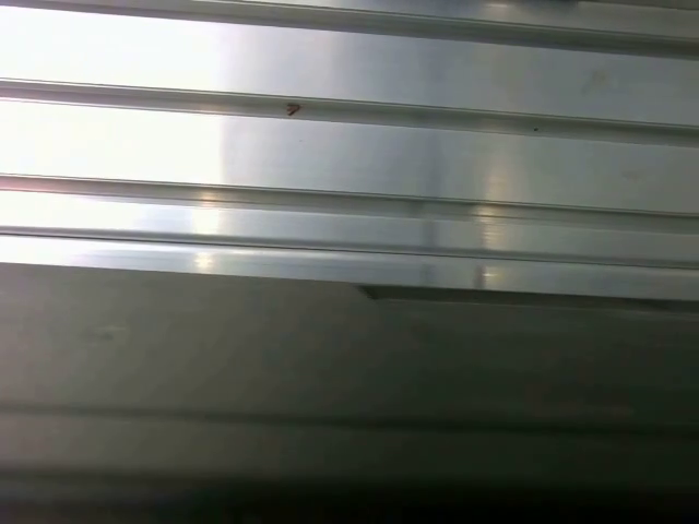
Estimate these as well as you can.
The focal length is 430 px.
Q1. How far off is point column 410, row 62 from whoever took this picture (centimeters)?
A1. I'd estimate 19.2 centimeters.

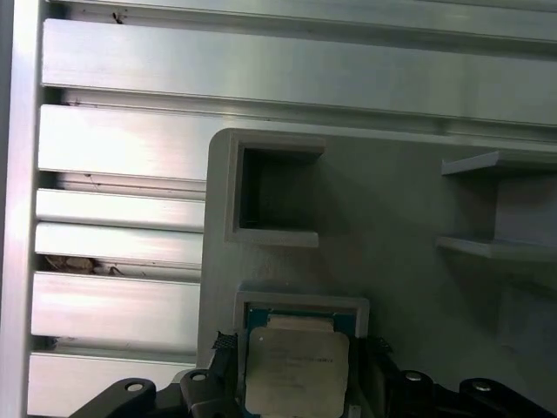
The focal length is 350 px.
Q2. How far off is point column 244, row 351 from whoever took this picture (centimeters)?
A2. I'd estimate 14.7 centimeters.

